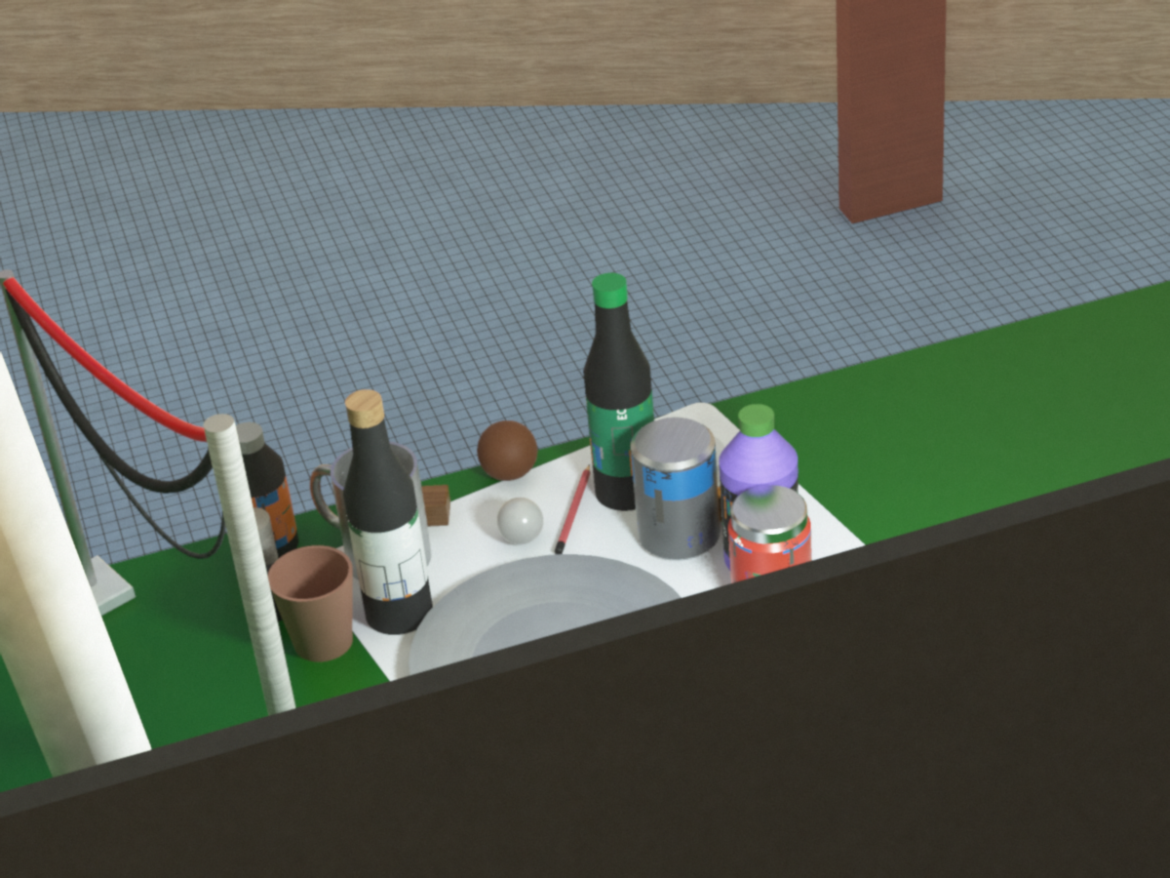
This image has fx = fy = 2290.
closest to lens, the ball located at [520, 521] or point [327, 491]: The ball located at [520, 521]
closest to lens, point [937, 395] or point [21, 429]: Point [21, 429]
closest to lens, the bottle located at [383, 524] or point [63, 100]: The bottle located at [383, 524]
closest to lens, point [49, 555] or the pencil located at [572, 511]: Point [49, 555]
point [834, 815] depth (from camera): 5 ft
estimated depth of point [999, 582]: 5 ft
